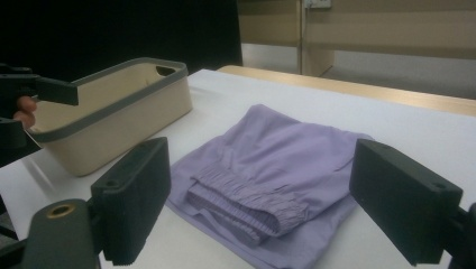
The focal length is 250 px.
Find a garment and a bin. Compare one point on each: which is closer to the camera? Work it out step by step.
Garment: at (275, 168), depth ≈ 29.8 cm
Bin: at (112, 120), depth ≈ 37.0 cm
Comparison: 29.8 < 37.0
Closer to the camera: garment
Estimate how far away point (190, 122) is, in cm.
45.9
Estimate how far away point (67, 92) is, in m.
0.26
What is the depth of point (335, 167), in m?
0.29
